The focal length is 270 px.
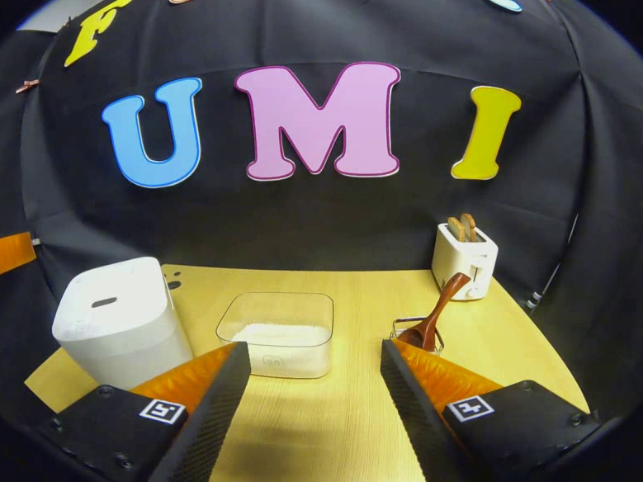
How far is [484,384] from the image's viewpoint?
3.22 inches

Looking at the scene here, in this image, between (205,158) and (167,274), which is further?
(167,274)

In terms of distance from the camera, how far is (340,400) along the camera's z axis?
1.208 feet

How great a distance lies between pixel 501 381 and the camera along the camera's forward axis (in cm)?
34.6

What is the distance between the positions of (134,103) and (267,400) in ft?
2.594

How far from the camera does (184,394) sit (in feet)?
0.267

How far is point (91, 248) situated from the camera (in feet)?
2.302

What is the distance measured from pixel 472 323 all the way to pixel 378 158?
495 millimetres

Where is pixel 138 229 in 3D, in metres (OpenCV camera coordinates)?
(-0.567, -0.038, 0.682)

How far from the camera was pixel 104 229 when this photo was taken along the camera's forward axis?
664 millimetres

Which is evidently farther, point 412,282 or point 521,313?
point 412,282

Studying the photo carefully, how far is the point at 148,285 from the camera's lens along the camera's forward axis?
0.398 m

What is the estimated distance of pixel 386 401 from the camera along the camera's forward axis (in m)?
0.359

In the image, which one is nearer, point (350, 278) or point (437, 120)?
point (437, 120)

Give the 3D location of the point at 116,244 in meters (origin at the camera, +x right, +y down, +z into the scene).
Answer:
(-0.694, 0.021, 0.708)

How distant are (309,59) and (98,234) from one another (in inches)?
34.73

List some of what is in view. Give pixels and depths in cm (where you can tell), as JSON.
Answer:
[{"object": "wire chopstick holder", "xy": [409, 329]}, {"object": "brown wooden spoon", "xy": [437, 312], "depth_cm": 41.0}]

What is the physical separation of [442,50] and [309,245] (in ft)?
2.288
